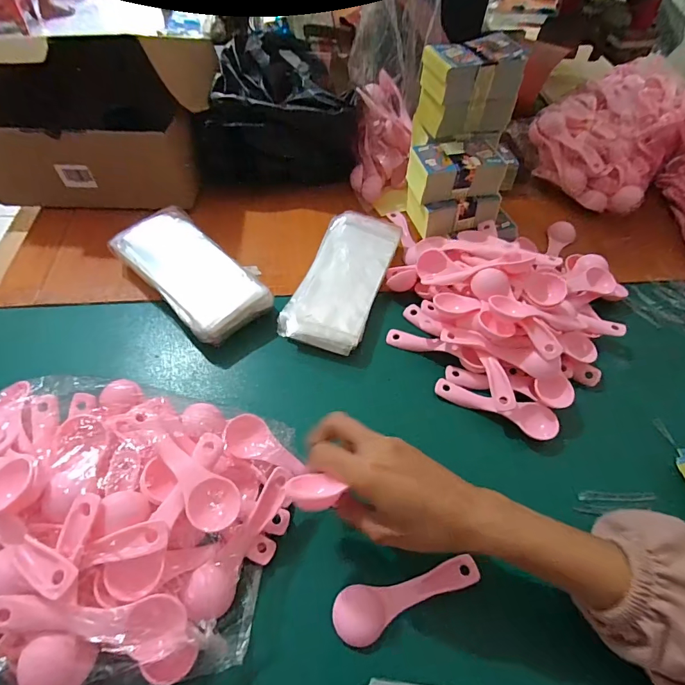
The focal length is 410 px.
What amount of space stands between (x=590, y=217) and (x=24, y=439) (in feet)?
2.298

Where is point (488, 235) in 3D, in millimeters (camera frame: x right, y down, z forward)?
(169, -124, 474)

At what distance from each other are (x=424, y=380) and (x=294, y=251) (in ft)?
0.784

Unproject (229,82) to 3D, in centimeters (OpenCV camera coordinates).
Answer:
(-15.9, -36.6, 57.7)

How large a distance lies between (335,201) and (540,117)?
311mm

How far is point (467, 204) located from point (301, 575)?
0.409m

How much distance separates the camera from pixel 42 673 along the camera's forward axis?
243 millimetres

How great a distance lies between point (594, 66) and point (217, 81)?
2.474 feet

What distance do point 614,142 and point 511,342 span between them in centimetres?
38.1

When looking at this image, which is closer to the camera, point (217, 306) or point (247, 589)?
point (247, 589)

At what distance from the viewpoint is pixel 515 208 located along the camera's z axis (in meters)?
0.651

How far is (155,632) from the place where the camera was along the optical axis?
24.7cm

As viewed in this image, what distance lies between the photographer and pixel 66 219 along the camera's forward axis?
21.03 inches

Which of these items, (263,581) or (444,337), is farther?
(444,337)

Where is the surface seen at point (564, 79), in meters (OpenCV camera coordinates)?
(0.469, -0.556, 0.866)

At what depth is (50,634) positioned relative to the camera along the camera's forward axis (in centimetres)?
24.8

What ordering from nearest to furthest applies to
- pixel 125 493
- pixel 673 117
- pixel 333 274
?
pixel 125 493, pixel 333 274, pixel 673 117

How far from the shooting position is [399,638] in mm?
298

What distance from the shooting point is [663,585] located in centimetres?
23.3

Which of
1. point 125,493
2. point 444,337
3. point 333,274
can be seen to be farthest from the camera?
point 333,274

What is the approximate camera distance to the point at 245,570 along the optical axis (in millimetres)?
304

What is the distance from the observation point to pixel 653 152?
1.875 ft
